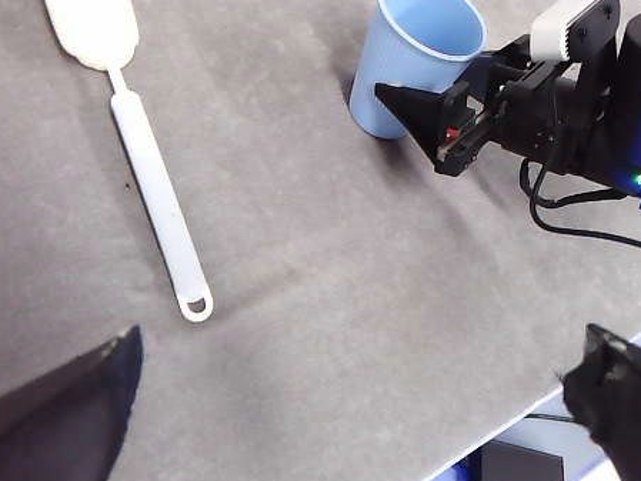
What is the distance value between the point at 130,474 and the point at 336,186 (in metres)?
0.238

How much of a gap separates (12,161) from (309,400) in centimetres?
23.7

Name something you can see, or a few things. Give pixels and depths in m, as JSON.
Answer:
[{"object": "cup", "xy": [413, 53], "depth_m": 0.425}, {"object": "brush", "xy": [132, 130], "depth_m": 0.431}]

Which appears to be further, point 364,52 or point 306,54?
point 306,54

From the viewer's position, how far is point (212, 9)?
1.765 ft

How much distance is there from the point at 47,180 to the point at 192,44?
0.164 metres

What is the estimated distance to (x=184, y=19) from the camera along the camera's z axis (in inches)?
20.59

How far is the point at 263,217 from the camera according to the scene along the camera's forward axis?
1.490 ft

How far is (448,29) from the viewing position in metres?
0.468

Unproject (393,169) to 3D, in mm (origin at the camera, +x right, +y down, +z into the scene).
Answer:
(58, -57, 512)

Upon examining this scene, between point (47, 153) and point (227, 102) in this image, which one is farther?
point (227, 102)

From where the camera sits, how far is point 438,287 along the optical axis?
1.539 feet

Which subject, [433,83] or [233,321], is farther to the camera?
[433,83]

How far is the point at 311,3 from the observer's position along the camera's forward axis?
579 millimetres

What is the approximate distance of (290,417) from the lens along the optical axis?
0.392m

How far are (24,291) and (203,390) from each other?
0.378 feet

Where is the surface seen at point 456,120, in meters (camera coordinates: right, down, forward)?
(0.092, -0.082, 0.434)

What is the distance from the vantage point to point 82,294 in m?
0.392
